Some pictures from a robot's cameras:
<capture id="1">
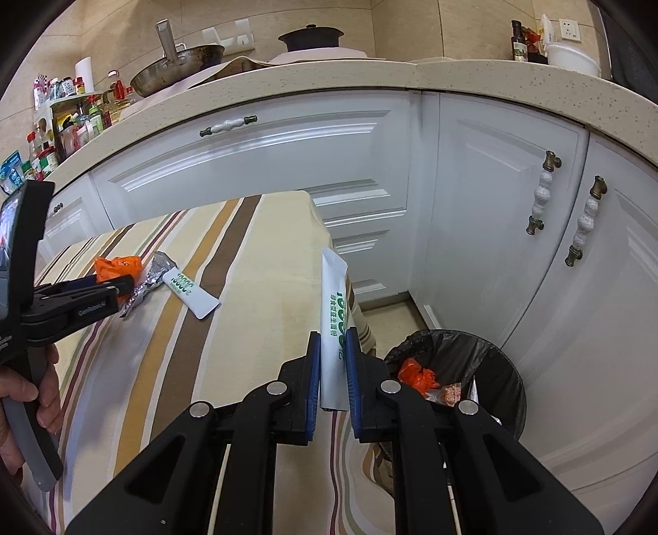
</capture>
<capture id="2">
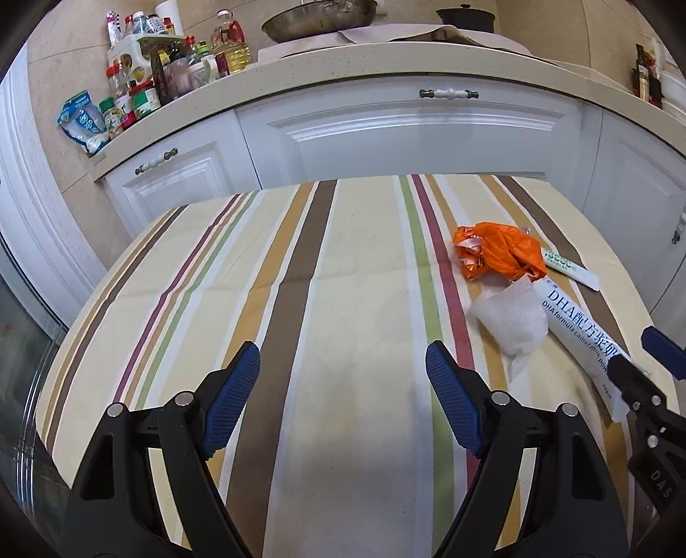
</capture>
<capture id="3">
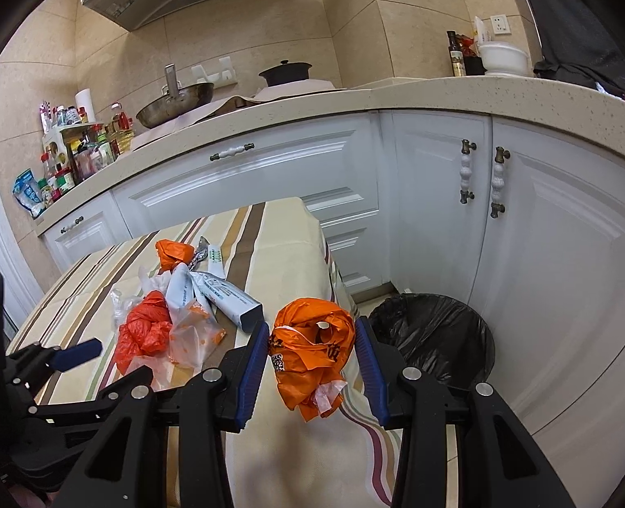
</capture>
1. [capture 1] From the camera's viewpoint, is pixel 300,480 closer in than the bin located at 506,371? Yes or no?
Yes
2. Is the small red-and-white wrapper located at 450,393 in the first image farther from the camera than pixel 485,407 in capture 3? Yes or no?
Yes
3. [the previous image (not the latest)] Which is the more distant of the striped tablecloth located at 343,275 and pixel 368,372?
The striped tablecloth located at 343,275
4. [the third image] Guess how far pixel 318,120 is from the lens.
About 602 millimeters
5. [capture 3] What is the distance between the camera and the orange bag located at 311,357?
About 103 millimeters
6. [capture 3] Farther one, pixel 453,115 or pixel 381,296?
Pixel 381,296
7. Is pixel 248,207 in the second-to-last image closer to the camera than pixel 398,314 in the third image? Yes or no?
Yes
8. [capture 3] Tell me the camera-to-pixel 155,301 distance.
About 219 millimeters
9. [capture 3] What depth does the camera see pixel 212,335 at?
About 204 millimeters
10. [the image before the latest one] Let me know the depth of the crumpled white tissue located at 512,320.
About 138 millimeters
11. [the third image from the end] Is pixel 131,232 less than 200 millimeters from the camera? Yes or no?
No
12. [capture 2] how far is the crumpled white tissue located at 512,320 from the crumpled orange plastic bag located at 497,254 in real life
About 59 millimeters
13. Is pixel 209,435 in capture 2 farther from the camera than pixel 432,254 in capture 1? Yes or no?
No
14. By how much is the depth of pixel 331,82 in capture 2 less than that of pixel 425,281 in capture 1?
329 millimeters
